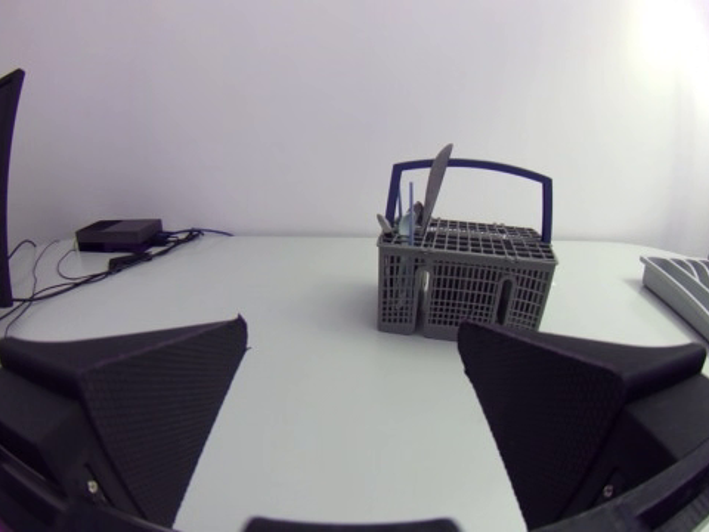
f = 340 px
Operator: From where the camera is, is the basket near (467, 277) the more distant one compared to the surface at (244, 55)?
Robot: no
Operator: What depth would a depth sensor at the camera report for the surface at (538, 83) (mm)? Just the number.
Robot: 658
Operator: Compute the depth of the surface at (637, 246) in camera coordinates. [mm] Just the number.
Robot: 747
